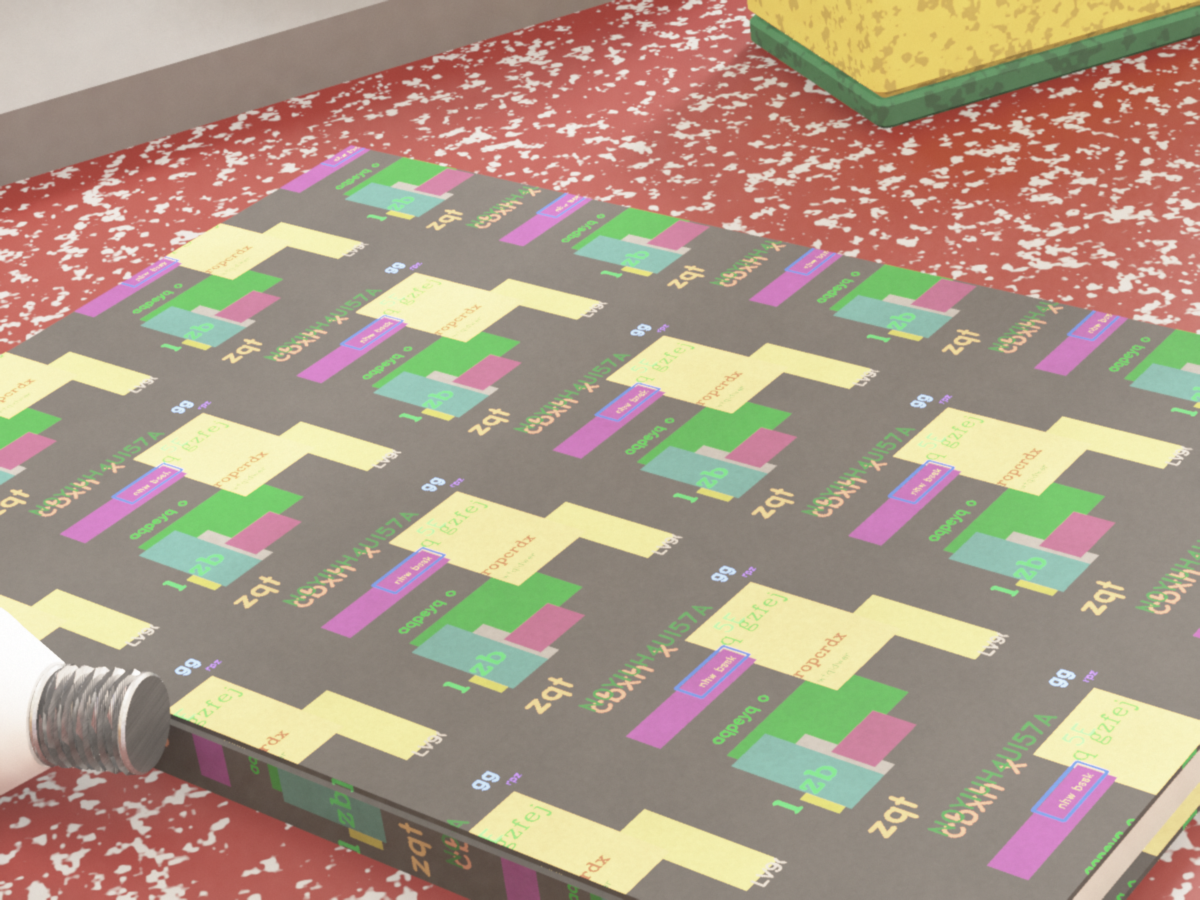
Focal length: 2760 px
<question>need distance point <659, 603> to point <488, 505>
(a) 1.5 inches
(b) 0.9 inches
(c) 0.6 inches
(d) 2.5 inches</question>
<answer>(a) 1.5 inches</answer>
<question>Please tell me the depth of point <308, 182> as seen from the camera.
(a) 20.2 inches
(b) 9.9 inches
(c) 41.6 inches
(d) 85.3 inches</question>
<answer>(a) 20.2 inches</answer>
<question>Is it the case that point <809, 482> lies farther from the camera than point <707, 196>?
(a) No
(b) Yes</question>
<answer>(a) No</answer>
